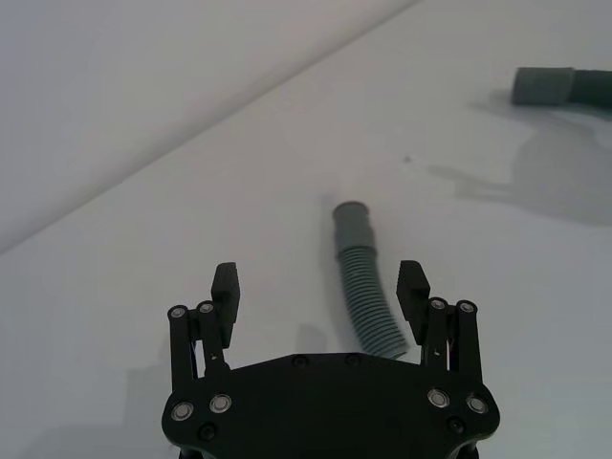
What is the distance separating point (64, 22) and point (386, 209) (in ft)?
0.871

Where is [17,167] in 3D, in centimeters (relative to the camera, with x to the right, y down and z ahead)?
(-23.1, -5.1, 30.0)

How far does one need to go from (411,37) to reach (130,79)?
29.8 centimetres

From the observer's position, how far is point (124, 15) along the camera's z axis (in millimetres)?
282

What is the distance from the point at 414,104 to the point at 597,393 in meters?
0.262

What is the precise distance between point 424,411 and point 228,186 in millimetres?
255

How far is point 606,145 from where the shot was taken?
285mm

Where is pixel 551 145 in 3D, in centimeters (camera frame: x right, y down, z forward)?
(19.6, -6.8, 29.7)

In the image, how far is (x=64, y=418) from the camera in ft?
0.704

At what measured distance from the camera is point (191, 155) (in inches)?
13.47

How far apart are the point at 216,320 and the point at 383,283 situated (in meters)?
0.131

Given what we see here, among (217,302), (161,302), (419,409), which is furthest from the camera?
(161,302)

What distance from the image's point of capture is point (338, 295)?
0.822 ft

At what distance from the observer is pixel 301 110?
366 mm

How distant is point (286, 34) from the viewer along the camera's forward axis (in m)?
0.380

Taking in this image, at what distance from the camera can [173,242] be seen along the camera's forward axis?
282mm

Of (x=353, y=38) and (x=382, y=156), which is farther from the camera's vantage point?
(x=353, y=38)

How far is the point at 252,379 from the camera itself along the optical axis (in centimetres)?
10.2

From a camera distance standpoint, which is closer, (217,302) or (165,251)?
(217,302)

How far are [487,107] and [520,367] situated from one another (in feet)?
0.766

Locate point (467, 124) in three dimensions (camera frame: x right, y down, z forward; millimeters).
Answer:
(141, -93, 327)

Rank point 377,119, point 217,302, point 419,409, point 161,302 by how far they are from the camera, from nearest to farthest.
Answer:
point 419,409 < point 217,302 < point 161,302 < point 377,119

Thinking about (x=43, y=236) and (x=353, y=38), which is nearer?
(x=43, y=236)
